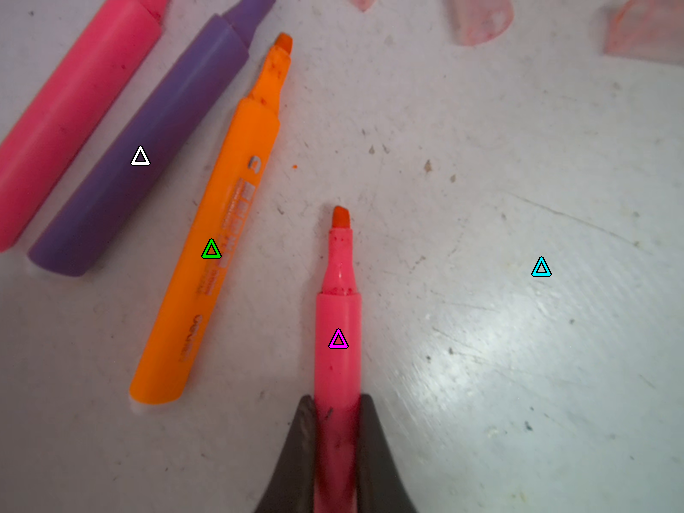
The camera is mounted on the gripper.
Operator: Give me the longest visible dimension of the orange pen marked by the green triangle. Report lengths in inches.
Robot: 4.6 in.
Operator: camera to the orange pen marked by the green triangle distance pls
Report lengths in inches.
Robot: 3.5 in.
